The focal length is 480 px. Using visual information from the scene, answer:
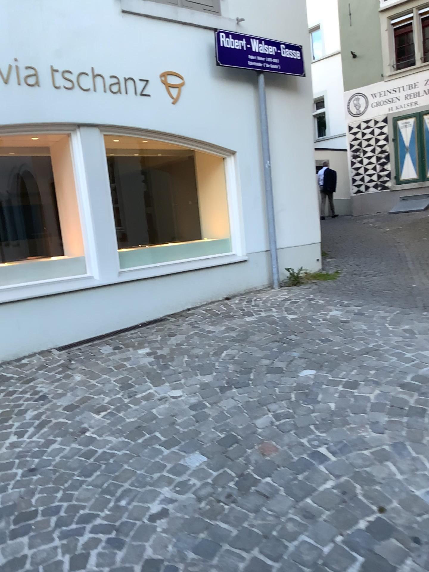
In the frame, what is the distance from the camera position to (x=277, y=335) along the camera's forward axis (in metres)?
3.80

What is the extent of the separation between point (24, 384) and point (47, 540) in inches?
66.4

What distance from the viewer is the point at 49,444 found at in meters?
2.53

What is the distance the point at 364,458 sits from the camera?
6.90 feet

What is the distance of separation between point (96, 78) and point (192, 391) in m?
2.85

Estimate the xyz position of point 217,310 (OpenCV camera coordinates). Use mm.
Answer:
(32, 303, 4676)

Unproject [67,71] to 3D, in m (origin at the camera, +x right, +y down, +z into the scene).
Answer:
(-1.22, -1.74, 3.97)

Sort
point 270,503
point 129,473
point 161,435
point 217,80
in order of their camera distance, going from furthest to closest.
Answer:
point 217,80, point 161,435, point 129,473, point 270,503

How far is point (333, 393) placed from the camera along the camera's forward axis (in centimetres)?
269

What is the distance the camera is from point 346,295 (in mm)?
4730

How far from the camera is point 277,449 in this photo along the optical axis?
89.0 inches

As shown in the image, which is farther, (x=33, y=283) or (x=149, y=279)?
(x=149, y=279)

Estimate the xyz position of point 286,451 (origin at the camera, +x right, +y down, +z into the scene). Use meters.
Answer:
(0.34, 0.80, 2.23)

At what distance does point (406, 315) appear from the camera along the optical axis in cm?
402

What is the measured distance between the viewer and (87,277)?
167 inches

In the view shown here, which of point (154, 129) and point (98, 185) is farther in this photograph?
point (154, 129)

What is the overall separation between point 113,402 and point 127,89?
2.85m

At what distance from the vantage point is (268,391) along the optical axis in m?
2.84

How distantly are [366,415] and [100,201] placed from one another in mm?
2909

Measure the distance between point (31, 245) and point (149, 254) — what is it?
1.15m

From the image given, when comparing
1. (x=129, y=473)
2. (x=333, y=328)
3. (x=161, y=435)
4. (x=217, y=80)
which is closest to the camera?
(x=129, y=473)

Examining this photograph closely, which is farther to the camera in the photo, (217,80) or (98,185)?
(217,80)

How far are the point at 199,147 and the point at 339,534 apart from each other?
3.94 metres
